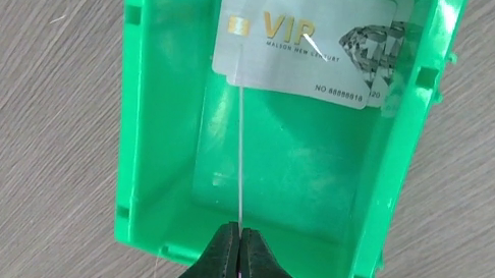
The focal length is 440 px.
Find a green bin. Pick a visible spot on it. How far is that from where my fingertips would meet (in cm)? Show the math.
Where the fingertips would meet: at (237, 235), depth: about 14.9 cm
Green bin: at (133, 93), depth: about 18.1 cm
Ahead = object depth - fingertip depth = 18.1 - 14.9 = 3.2 cm
Right of the fingertips: about -4.4 cm
Down from the fingertips: about -5.5 cm
Straight-line distance = sqrt(ahead^2 + right^2 + down^2) = sqrt(3.2^2 + (-4.4)^2 + (-5.5)^2) = 7.7 cm
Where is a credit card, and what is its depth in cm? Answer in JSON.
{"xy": [276, 57], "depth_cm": 23.1}
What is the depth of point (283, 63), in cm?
23.1
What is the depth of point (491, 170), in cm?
23.3
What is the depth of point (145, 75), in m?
0.179
